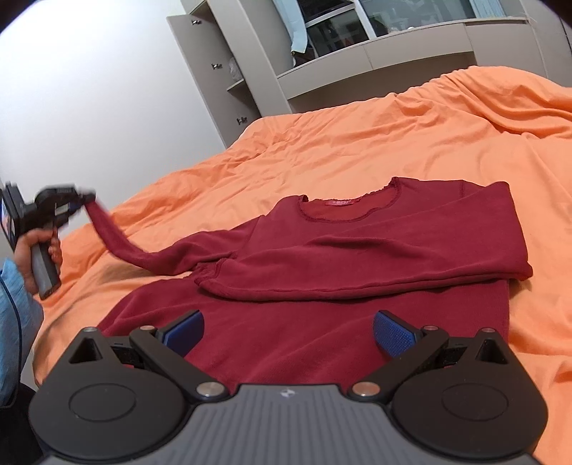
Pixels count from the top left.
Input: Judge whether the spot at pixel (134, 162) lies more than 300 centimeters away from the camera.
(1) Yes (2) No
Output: 2
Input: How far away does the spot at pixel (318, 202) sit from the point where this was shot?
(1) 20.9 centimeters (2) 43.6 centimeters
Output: 2
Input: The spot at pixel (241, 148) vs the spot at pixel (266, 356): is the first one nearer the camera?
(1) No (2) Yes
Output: 1
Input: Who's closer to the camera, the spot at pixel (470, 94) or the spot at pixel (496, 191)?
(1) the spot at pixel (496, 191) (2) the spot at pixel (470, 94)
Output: 1
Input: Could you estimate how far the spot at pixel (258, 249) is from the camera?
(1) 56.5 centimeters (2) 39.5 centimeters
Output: 2
